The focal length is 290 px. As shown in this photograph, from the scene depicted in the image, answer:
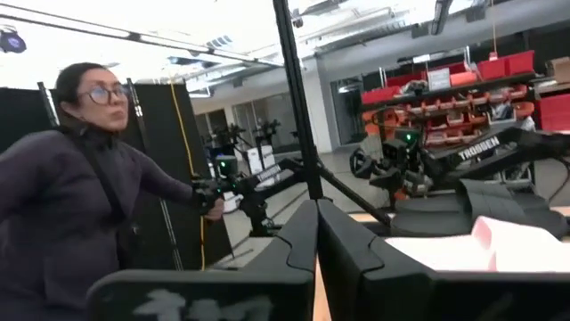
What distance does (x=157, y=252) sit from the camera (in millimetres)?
2314

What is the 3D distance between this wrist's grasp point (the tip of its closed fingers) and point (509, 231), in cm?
34.0

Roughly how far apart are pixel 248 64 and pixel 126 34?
2159mm

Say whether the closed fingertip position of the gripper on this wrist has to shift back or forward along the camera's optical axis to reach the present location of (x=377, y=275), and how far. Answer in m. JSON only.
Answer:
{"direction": "back", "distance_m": 0.054}

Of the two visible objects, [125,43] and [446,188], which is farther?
[125,43]

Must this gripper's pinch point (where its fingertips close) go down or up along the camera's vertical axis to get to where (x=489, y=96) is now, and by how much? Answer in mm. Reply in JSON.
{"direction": "up", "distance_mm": 471}

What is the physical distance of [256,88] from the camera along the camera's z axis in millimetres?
4905

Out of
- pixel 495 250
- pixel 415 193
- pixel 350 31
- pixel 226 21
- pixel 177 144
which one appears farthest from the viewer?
pixel 350 31

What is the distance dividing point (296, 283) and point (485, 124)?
247.5cm

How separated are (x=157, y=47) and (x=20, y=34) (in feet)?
4.119

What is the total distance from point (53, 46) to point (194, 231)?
8.037 feet

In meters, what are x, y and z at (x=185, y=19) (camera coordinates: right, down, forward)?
(-1.163, -1.646, 3.304)

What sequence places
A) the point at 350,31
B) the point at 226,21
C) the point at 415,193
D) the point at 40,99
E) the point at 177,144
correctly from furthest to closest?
the point at 350,31 > the point at 226,21 > the point at 177,144 > the point at 40,99 > the point at 415,193

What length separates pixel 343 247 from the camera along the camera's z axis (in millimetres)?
69

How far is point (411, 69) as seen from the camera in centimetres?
453.6

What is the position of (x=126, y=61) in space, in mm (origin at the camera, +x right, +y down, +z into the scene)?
(-2024, -1277, 3627)

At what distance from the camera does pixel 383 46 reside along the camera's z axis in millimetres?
4972

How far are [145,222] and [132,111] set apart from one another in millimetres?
907

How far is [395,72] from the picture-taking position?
4697mm

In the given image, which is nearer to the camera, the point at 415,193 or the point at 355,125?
the point at 415,193

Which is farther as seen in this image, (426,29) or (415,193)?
(426,29)

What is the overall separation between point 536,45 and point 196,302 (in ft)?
18.114

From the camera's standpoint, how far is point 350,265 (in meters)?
0.065

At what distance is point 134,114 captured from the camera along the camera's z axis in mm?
2341

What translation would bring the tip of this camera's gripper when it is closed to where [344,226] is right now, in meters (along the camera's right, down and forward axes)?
(0.005, 0.000, -0.030)

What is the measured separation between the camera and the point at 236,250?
122.44 inches

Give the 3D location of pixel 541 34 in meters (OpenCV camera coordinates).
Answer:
(3.519, -1.758, 3.943)
